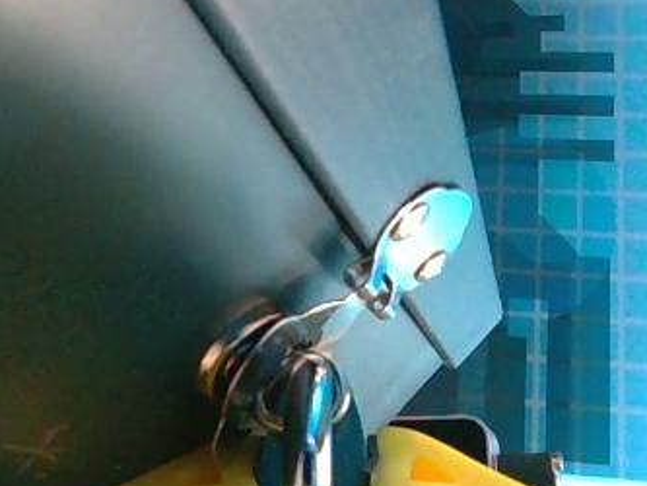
What distance separates the spot at pixel column 74, row 438 from the camera?
Options: 11.6 cm | 7.0 cm | 4.2 cm

7.0 cm

Depth-wise, the spot at pixel column 634, row 179 or the spot at pixel column 203, row 278: which comes first?
Options: the spot at pixel column 203, row 278 | the spot at pixel column 634, row 179

the spot at pixel column 203, row 278

Need depth of the spot at pixel column 292, row 269 from the camera.
Options: 13.2 cm | 5.5 cm | 3.5 cm | 8.5 cm

8.5 cm

